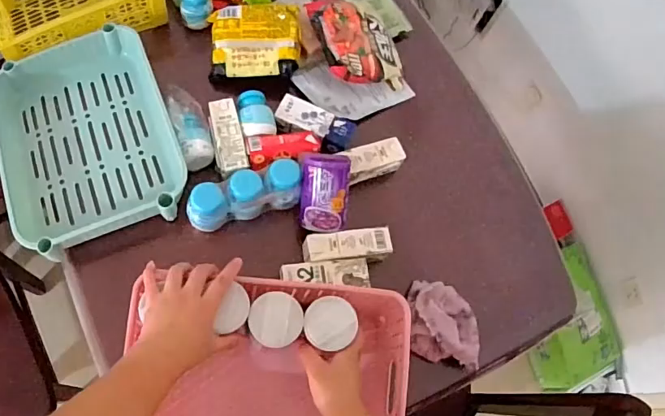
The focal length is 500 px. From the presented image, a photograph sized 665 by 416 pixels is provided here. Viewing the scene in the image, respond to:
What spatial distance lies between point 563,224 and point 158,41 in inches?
49.85

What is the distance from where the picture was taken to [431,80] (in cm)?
90.9

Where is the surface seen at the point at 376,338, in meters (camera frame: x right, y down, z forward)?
(0.066, 0.184, 0.700)

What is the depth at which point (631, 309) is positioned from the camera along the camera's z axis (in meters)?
1.28

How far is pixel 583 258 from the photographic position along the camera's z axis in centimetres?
143.0

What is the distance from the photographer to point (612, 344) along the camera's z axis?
4.536 ft

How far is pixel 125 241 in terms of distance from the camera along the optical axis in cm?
70.9

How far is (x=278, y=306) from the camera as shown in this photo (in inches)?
22.92

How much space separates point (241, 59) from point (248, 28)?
56mm

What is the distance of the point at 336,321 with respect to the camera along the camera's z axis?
58.8 centimetres

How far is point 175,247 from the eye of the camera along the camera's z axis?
0.73 m

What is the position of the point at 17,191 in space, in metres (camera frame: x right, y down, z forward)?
(-0.465, -0.042, 0.641)

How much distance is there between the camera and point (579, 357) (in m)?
1.33

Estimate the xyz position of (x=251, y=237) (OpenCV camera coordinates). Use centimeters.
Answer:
(-12.4, 4.5, 75.7)
